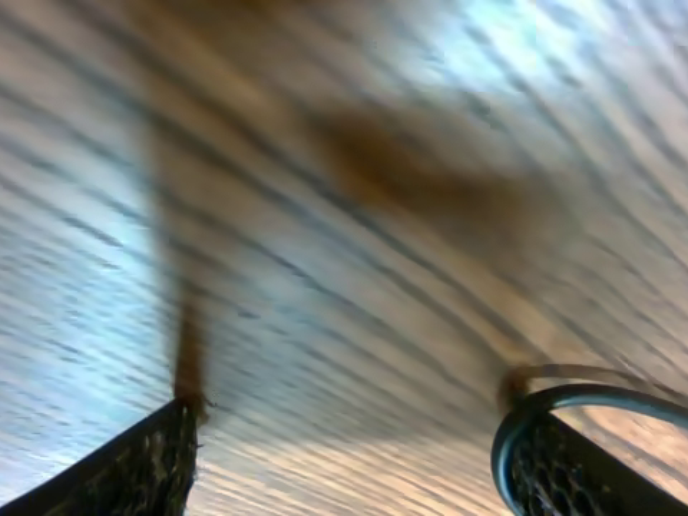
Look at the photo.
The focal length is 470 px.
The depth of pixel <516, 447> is 85 mm.
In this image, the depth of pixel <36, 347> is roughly 84 mm.
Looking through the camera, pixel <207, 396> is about 93 mm away.
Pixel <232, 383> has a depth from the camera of 90 mm.
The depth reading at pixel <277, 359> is 87 mm.
